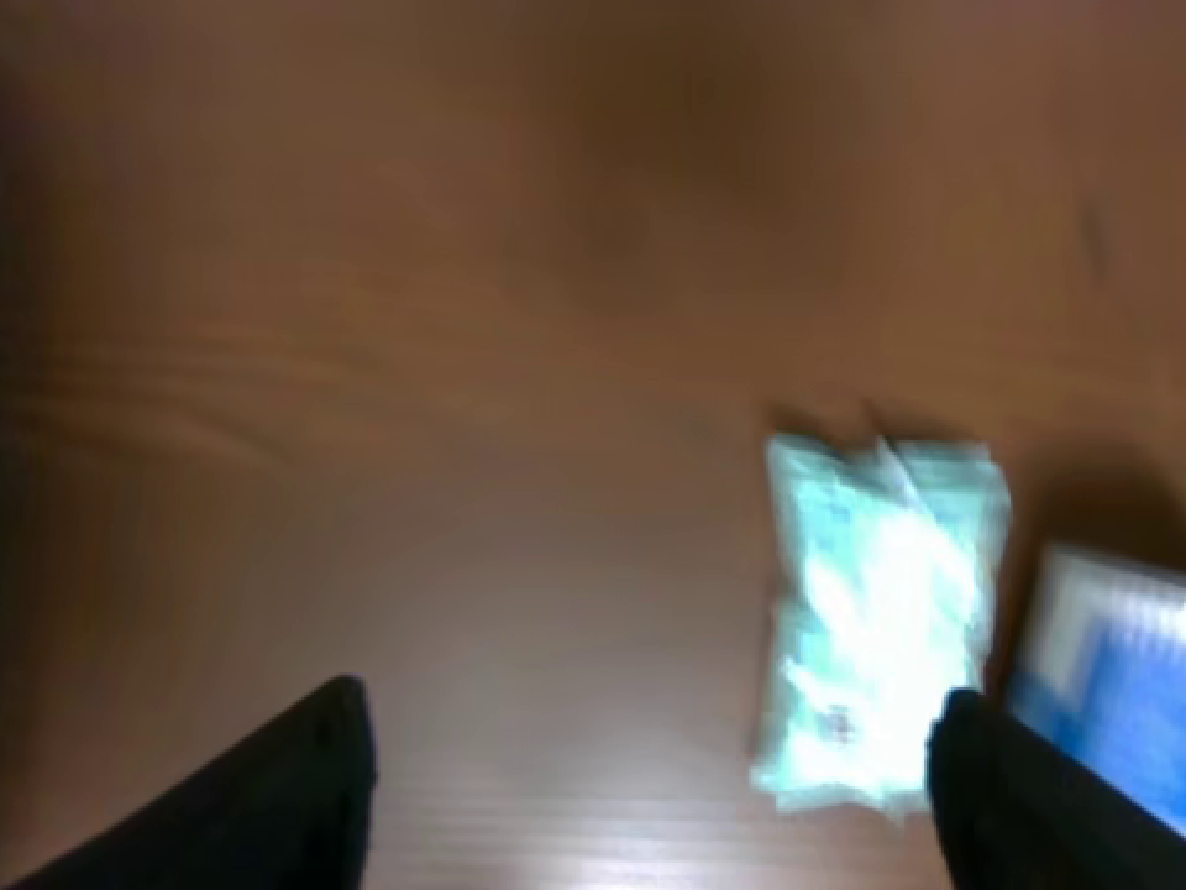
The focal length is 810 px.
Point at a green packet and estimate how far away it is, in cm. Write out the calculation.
Pixel: (890, 510)
Endpoints: (871, 805), (890, 445)
Size in pixels = √((890 - 871)² + (805 - 445)²) = 361 px
True size ≈ 14.3 cm
Distance from the camera = focal length × true size / size in pixels = 810 × 14.3 / 361 = 32.1 cm
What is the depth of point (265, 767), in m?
0.070
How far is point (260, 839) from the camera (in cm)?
6.9
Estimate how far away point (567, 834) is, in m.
0.315
